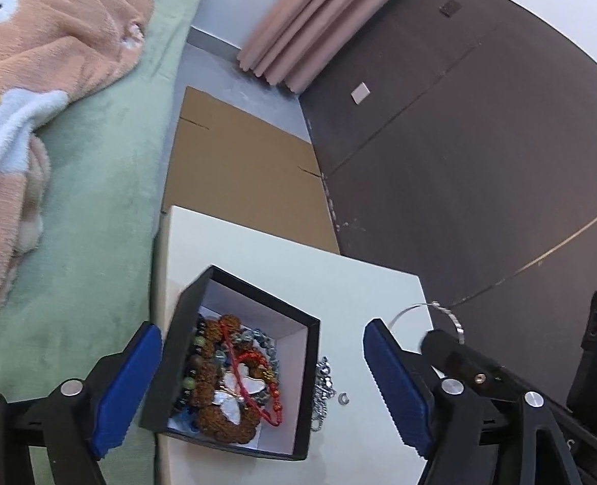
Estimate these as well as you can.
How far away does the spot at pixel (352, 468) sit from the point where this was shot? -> The camera is 26.6 centimetres from the spot at pixel (352, 468).
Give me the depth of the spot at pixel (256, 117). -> Its depth is about 136.4 centimetres.
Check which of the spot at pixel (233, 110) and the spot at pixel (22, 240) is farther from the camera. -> The spot at pixel (233, 110).
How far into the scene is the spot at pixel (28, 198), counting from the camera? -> It's about 16.9 centimetres away.
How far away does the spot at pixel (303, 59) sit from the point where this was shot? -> The camera is 150.6 centimetres from the spot at pixel (303, 59).
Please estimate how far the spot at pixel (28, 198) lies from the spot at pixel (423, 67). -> approx 134.9 centimetres
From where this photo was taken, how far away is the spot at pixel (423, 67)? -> Depth: 107.6 centimetres.
